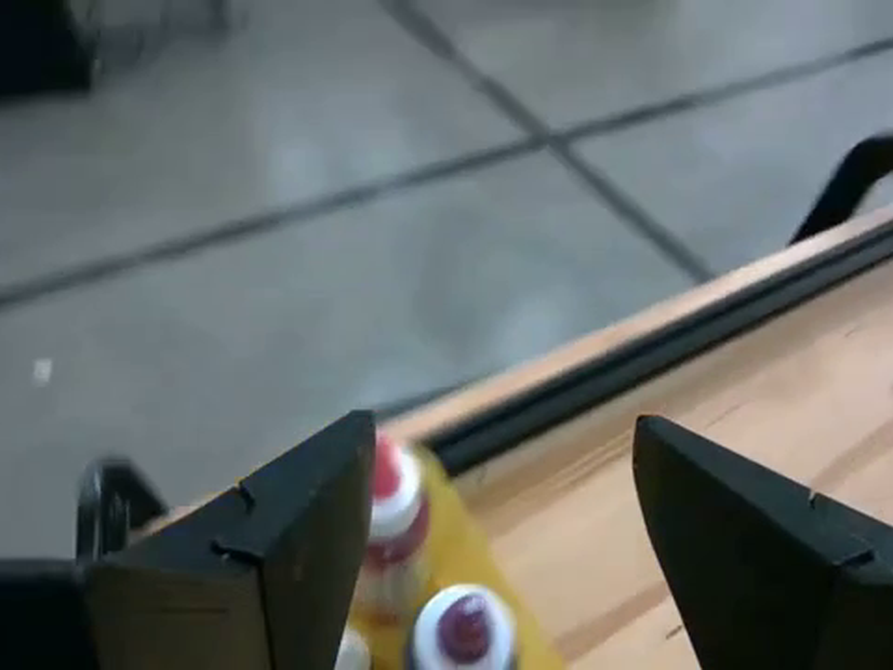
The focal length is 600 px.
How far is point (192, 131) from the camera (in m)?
2.06
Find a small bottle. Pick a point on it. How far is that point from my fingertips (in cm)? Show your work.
Where the fingertips would meet: at (518, 445), depth ≈ 11.0 cm
Small bottle: at (464, 629), depth ≈ 15.9 cm
Forward = object depth − fingertip depth = 15.9 − 11.0 = 4.9 cm
Right of the fingertips ≈ -1.0 cm
Down from the fingertips ≈ 5.7 cm
Distance = √(forward² + right² + down²) = √(4.9² + (-1.0)² + 5.7²) = 7.6 cm
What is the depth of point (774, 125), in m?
2.23
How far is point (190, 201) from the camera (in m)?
1.81
